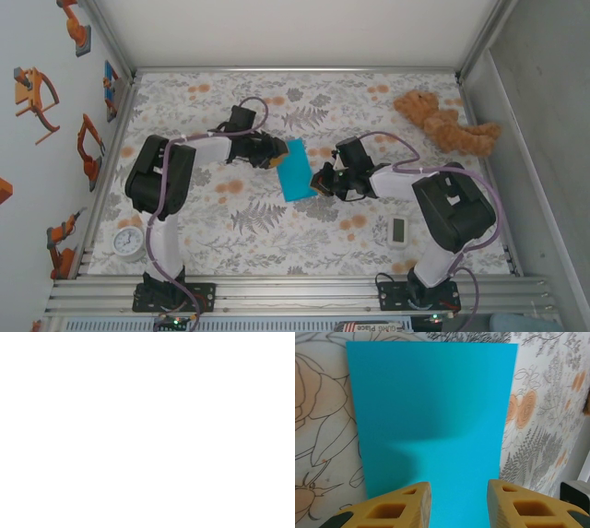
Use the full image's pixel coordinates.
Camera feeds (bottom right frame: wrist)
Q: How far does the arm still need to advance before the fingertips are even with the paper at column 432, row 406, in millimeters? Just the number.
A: 7
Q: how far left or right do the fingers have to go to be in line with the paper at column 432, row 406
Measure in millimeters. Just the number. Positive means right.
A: -11
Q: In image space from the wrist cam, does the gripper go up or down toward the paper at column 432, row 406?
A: up
